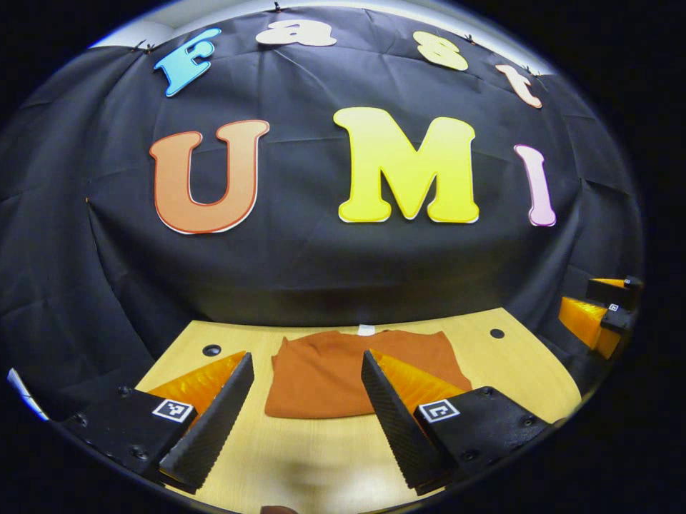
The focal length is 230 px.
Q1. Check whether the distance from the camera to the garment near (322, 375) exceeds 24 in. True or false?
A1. False.

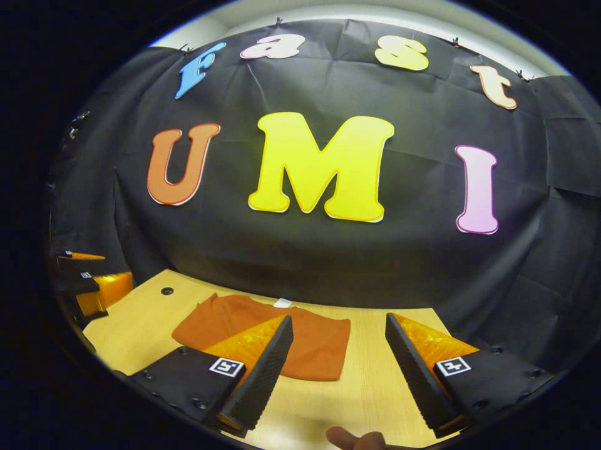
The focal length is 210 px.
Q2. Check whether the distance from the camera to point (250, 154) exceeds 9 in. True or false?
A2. True.

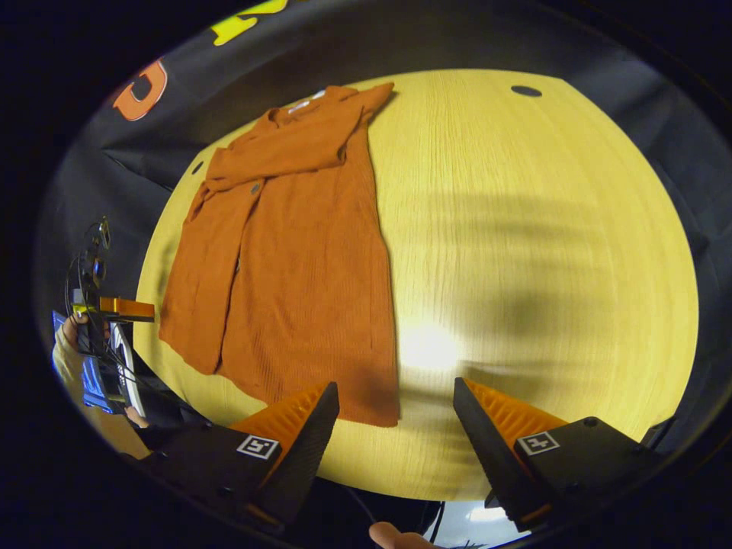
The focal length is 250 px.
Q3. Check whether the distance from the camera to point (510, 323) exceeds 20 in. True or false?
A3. False.

